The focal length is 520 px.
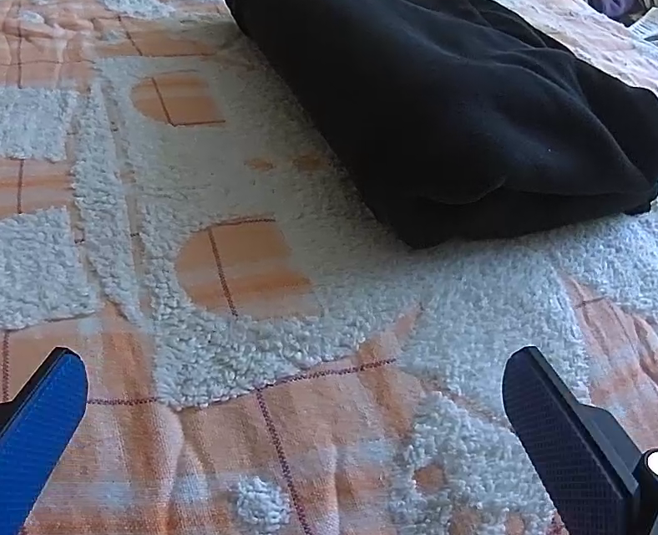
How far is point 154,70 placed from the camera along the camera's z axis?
27.3cm

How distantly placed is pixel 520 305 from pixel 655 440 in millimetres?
84

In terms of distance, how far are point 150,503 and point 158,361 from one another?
0.046m

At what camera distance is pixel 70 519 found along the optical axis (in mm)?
115

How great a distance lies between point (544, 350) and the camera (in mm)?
182

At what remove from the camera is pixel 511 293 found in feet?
0.646

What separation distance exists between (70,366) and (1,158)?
0.513 ft

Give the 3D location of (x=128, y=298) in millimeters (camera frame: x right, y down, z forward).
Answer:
(-69, 12, 168)

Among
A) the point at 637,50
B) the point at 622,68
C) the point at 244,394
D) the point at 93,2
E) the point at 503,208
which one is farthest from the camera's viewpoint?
the point at 637,50

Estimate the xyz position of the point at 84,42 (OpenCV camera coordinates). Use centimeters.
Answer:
(-15.8, -14.4, 28.4)

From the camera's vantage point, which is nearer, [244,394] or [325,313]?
[244,394]

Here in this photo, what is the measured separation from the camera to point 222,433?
0.470 feet

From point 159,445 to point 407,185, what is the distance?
0.122 m

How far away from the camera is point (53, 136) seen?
219 mm

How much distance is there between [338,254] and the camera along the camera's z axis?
0.650 feet

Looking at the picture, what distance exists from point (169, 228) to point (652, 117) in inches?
9.59

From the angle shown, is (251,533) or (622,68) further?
(622,68)

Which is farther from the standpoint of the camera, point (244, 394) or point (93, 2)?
point (93, 2)

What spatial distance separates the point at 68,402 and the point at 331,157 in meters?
0.176

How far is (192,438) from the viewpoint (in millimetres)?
140

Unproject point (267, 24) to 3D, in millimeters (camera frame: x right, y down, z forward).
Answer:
(-32, -132, 258)

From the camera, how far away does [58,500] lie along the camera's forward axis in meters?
0.117

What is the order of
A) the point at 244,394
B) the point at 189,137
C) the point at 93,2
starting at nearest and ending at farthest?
the point at 244,394, the point at 189,137, the point at 93,2
